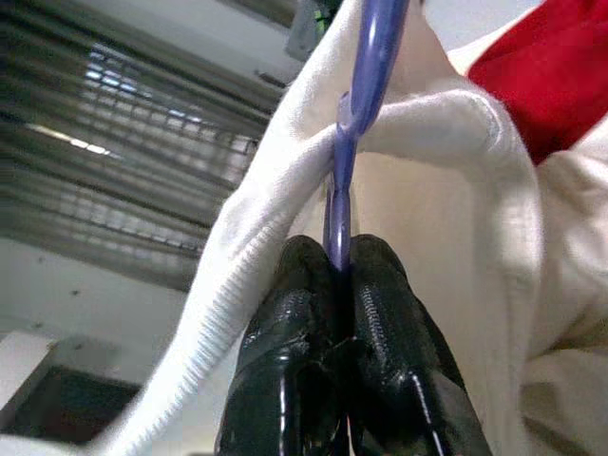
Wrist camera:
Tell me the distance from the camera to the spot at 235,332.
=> Approximately 74 mm.
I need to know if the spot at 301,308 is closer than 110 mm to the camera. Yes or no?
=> Yes.
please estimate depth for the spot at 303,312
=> Approximately 64 mm.
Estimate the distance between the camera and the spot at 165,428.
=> Approximately 79 mm.
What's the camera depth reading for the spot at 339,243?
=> Approximately 81 mm.
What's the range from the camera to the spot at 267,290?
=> Approximately 75 mm.
